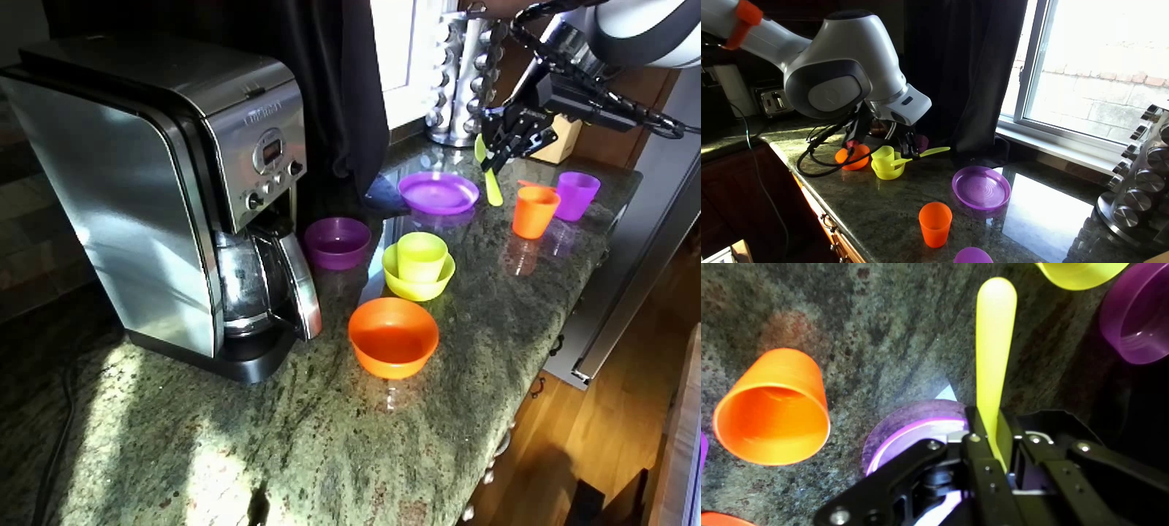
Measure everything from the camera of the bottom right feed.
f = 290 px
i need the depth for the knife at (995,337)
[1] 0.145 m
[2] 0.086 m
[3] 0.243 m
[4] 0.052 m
1
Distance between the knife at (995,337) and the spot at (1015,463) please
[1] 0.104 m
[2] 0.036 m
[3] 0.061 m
3
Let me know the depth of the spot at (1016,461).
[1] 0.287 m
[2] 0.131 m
2
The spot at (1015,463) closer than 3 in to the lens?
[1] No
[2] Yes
1
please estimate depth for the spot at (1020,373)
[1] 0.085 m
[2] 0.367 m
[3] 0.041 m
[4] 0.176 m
2
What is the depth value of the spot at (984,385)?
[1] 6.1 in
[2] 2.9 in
1
